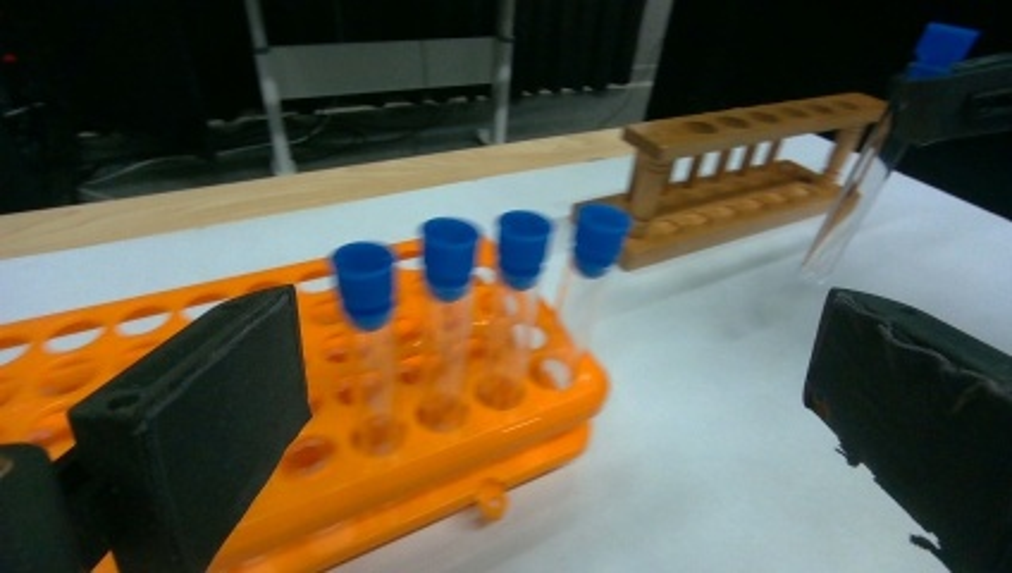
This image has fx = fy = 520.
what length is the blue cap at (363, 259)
2.2 cm
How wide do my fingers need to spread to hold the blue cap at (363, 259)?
1.2 cm
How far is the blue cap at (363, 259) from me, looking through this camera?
13.0 cm
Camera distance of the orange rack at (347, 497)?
15.7 cm
